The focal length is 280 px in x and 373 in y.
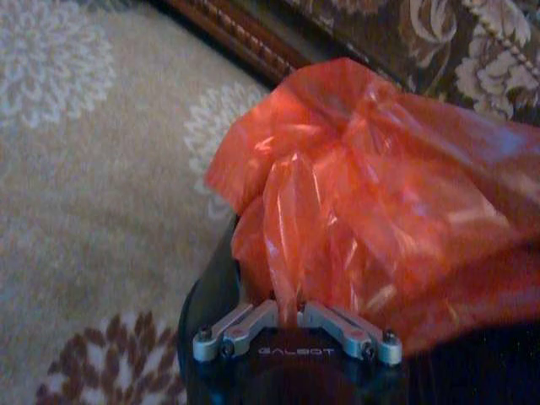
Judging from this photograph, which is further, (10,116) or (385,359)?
(10,116)

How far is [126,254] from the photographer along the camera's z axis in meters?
0.485

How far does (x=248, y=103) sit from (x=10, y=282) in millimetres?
607

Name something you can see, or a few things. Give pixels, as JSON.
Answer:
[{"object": "garbage bag", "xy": [371, 202]}]

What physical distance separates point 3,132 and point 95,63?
220mm

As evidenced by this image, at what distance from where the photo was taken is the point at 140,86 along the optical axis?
65.5cm

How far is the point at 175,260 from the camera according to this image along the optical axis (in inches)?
20.48

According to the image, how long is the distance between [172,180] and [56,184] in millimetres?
199

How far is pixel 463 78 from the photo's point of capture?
63.1cm

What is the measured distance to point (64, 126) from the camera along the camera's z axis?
526mm

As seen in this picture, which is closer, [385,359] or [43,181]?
[385,359]

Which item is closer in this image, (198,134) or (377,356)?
(377,356)

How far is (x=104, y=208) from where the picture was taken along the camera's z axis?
49.8cm

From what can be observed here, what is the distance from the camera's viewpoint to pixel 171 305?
484 mm

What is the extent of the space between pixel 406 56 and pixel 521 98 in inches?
11.70

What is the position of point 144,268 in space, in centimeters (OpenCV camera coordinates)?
(-23.2, 8.5, 48.9)

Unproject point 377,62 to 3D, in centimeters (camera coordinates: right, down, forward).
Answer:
(23.7, -24.7, 62.9)

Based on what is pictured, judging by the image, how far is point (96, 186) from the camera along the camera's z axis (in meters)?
0.507
